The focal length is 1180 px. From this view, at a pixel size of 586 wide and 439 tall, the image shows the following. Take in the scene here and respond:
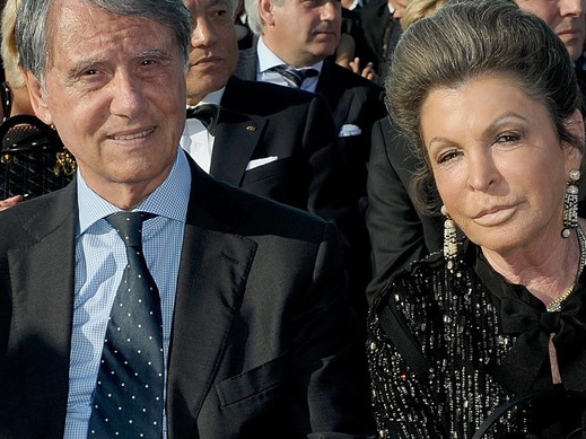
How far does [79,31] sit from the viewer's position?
2.54 metres

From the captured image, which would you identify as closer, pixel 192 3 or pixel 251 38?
pixel 192 3

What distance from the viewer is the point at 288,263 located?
2.51 metres

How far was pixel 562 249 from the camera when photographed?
104 inches

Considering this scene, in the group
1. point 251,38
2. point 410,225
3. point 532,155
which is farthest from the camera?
point 251,38

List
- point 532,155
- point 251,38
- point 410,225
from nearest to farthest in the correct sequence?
point 532,155 < point 410,225 < point 251,38

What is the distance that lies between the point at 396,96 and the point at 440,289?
449mm

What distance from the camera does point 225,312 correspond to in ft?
8.20

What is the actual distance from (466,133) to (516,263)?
338 mm

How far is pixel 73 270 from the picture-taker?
2.59 metres

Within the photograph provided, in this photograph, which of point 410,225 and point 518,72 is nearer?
point 518,72

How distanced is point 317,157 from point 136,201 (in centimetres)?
140

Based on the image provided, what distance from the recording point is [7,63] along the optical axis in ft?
13.7

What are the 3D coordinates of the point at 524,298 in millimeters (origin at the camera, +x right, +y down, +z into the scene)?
(514, 176, 2603)

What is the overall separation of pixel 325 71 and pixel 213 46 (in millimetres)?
1385

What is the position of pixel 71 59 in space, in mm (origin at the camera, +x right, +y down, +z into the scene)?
(-475, -345, 2557)

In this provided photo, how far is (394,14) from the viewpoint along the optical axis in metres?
9.28

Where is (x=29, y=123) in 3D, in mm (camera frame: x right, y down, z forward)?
(-910, -332, 4125)

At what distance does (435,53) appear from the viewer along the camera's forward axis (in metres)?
2.56

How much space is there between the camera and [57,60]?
259 cm

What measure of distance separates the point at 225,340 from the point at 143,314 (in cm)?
19

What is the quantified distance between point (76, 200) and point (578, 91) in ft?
3.80

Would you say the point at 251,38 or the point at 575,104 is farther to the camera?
the point at 251,38
